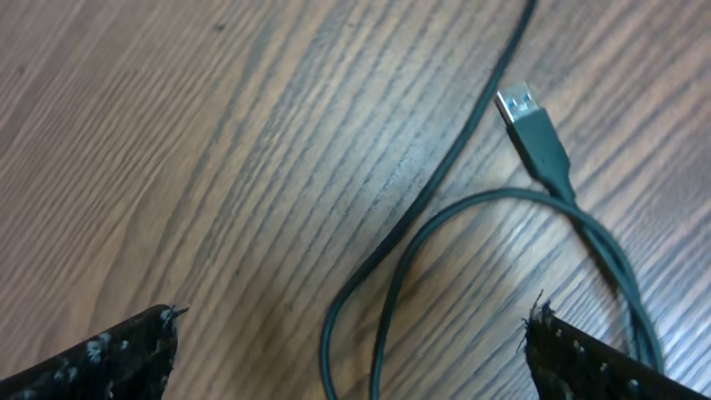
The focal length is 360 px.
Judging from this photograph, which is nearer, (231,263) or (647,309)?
(647,309)

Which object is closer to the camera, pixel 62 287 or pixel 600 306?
pixel 600 306

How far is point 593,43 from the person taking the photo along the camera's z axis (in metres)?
0.142

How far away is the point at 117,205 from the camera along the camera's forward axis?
0.589ft

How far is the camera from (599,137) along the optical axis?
14.0cm

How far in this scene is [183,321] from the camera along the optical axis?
0.169 m

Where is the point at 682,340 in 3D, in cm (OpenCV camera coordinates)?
(11.9, 5.1, 13.1)

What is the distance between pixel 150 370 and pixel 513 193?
0.132 m

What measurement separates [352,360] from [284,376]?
0.032 meters

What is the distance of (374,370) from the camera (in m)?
0.150

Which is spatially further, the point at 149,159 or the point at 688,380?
the point at 149,159

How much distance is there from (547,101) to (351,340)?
12.7cm

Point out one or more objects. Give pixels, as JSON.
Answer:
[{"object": "USB cable", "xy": [547, 145]}]

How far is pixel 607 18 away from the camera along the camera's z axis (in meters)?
0.141

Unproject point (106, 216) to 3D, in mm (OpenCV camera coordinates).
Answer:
(-126, 8, 181)

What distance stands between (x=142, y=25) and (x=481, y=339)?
219 mm

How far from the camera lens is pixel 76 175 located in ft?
0.608

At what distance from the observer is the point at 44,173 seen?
18.9 cm
